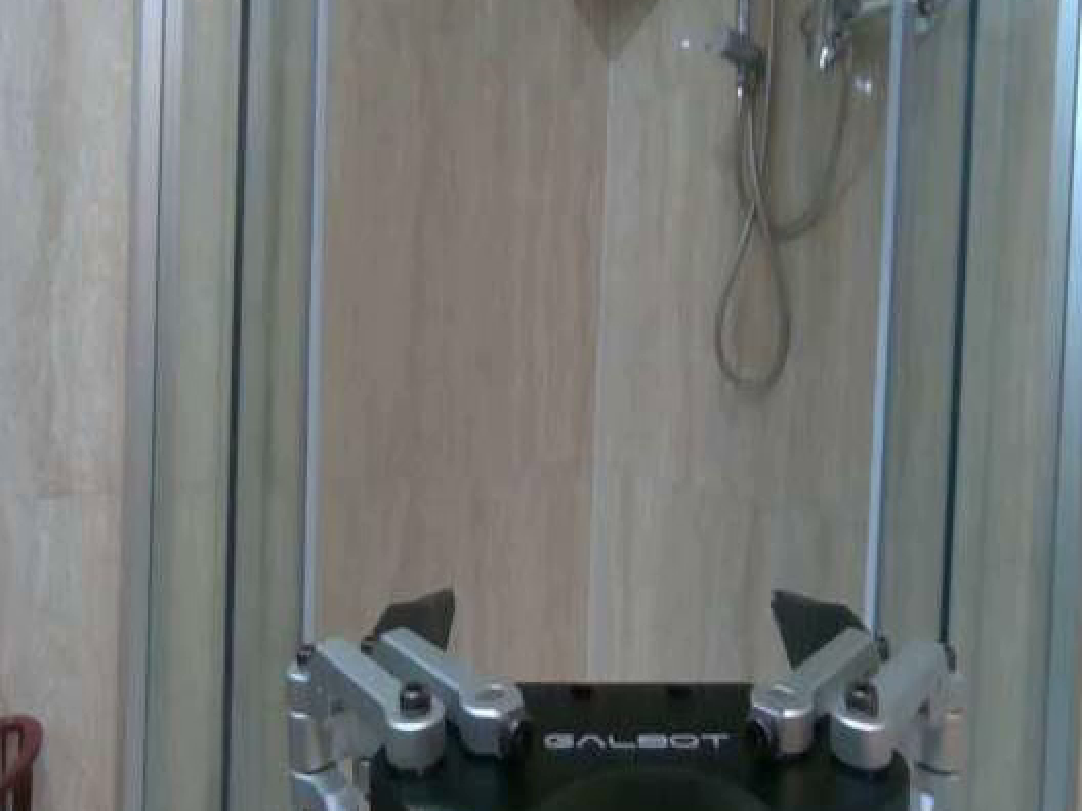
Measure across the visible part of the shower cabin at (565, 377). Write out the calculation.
Real size ≈ 118.2 cm
Edge pixels: (156, 377), (1076, 377)
Size in the image = 1076 - 156 = 920 px
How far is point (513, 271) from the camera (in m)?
1.295
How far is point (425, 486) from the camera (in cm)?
118.9
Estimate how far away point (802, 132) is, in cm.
110.7
